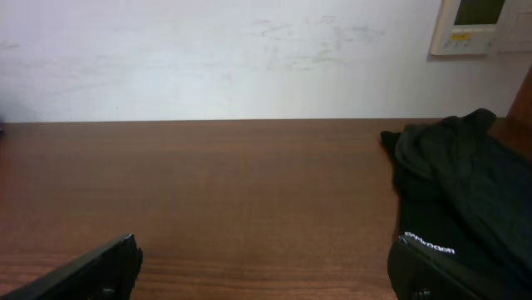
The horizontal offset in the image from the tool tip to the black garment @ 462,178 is 0.28 m right.
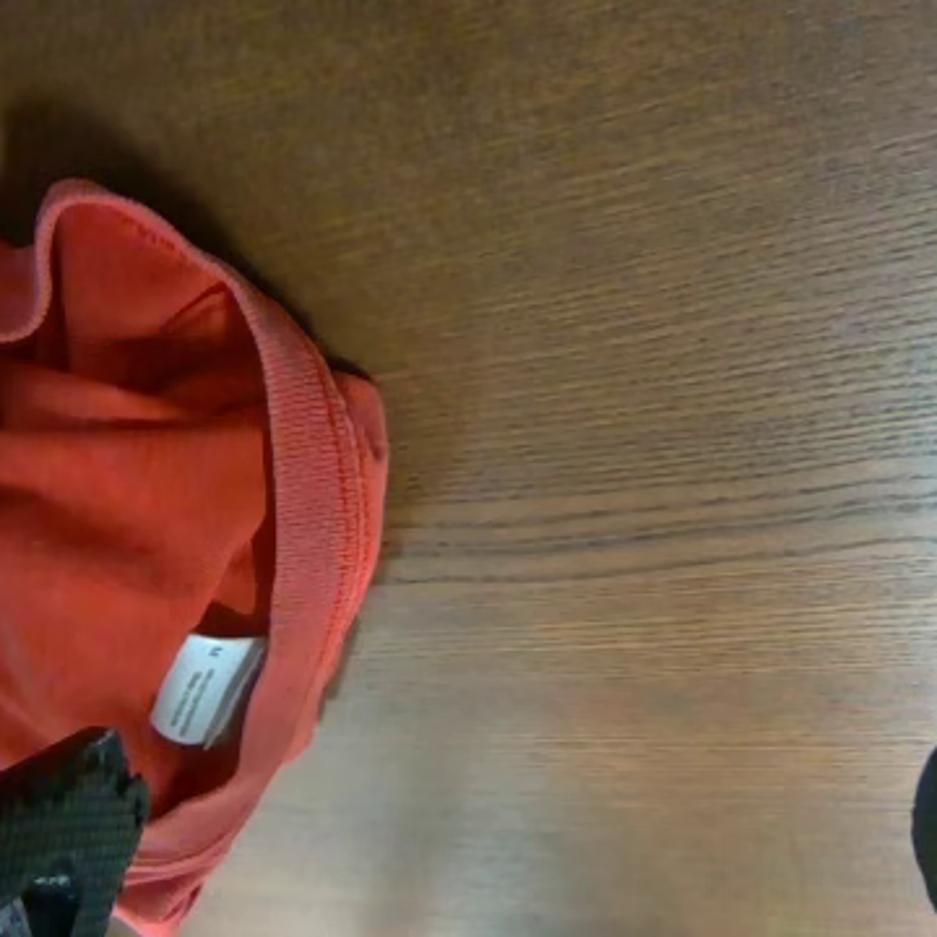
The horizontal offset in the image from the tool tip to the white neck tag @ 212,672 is 0.07 m left.
